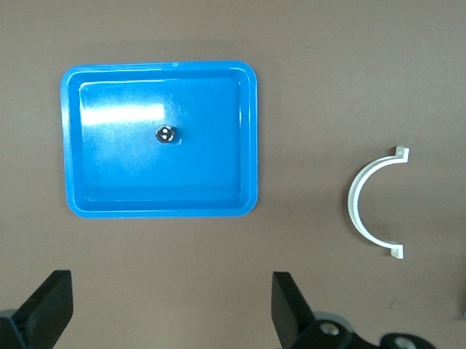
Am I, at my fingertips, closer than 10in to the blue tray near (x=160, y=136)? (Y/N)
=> N.
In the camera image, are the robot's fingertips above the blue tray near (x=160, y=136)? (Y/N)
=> N.
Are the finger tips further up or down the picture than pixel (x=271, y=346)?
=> Up.
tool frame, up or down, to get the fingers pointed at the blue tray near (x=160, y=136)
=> Up.
